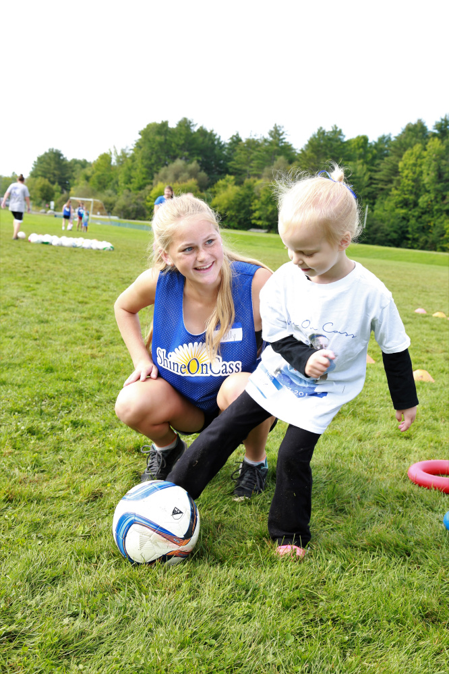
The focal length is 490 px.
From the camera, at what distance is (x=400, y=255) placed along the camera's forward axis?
37219 mm

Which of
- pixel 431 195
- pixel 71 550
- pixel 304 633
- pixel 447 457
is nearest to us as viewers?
pixel 304 633

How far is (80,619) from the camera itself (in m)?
1.79

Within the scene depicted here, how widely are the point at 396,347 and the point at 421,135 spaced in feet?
247

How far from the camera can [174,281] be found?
2809 mm

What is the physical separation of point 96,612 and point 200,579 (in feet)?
1.41

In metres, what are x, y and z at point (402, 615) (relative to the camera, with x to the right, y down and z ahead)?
(0.69, 1.07, 1.90)

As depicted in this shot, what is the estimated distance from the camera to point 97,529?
2352 millimetres

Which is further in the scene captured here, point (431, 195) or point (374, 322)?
point (431, 195)

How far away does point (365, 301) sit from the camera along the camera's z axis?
2166 mm

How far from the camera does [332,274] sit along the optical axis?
221cm

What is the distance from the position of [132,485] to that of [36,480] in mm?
530

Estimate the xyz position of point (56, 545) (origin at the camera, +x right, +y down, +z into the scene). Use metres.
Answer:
(-0.75, 0.93, 2.20)

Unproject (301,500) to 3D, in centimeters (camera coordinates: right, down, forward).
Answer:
(35, 75, 226)

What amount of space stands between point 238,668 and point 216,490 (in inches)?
47.2

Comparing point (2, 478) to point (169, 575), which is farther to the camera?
point (2, 478)

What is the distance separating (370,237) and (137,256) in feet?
166

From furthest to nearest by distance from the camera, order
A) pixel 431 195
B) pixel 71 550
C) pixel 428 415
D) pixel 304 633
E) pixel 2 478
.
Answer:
pixel 431 195, pixel 428 415, pixel 2 478, pixel 71 550, pixel 304 633

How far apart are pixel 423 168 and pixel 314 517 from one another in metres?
66.0

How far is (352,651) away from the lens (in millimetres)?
1745

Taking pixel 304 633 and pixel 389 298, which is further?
pixel 389 298

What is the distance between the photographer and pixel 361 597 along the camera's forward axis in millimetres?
1965

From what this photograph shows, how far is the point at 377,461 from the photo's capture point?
328 cm
